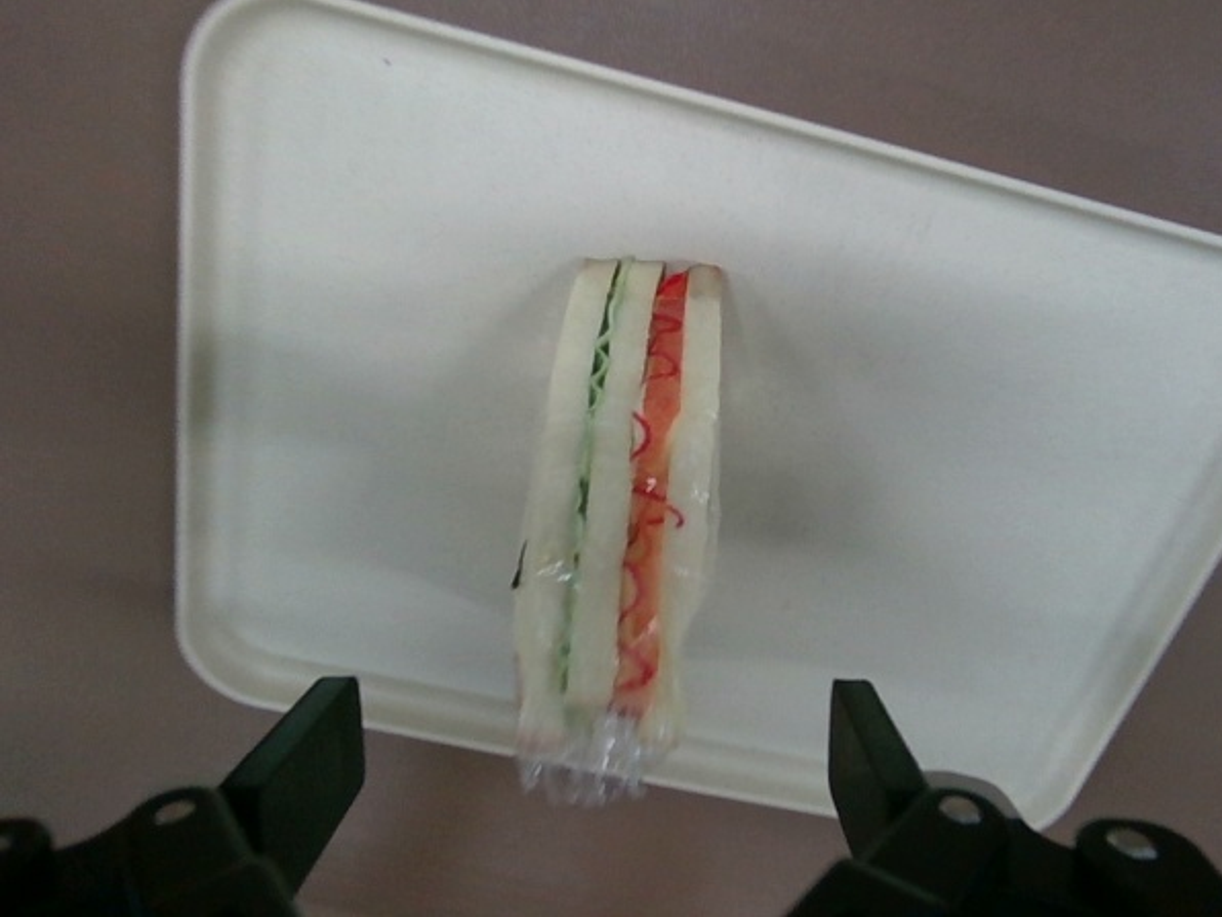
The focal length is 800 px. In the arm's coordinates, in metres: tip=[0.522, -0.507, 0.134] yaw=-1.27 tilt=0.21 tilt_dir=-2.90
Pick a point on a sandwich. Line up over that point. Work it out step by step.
Sandwich: pixel (616, 528)
Going straight down, the gripper lands at: (616, 564)
Gap right in the image ≈ 0.000 m
Gap up in the image ≈ 0.008 m
Image right, in the arm's axes = (cos(yaw), sin(yaw)) = (cos(-1.27), sin(-1.27)) = (0.296, -0.955)
Image up, in the arm's axes = (-sin(yaw), cos(yaw)) = (0.955, 0.296)
Move = gap right · image right + gap up · image up = 0.000 · (0.296, -0.955) + 0.008 · (0.955, 0.296) = (0.008, 0.002) m
Goal = tip + move = (0.522, -0.507) + (0.008, 0.002) = (0.530, -0.505) m
Length of the move = √(0.008² + 0.002²) = 0.008 m
Lined up before moving (within 0.02 m)? 0.008 < 0.02, so yes
